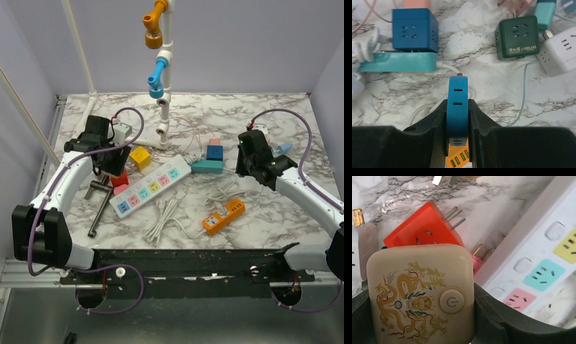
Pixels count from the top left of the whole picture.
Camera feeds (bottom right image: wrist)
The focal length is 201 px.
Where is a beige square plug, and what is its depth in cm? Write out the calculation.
Location: (420, 290)
Edge pixels: (370, 302), (474, 295)
Size in the image = sqrt((474 - 370)^2 + (302 - 295)^2) = 104 px
Actual size: about 5.5 cm
Depth = focal length * actual size / size in the image = 201 * 5.5 / 104 = 10.6 cm
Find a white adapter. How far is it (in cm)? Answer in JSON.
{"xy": [356, 249], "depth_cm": 19.2}
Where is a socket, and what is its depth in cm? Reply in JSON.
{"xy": [558, 239], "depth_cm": 18.2}
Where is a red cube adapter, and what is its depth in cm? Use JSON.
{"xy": [425, 231], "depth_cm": 18.9}
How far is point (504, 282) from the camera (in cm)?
20.7
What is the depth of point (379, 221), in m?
0.247
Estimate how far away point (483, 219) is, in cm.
24.2
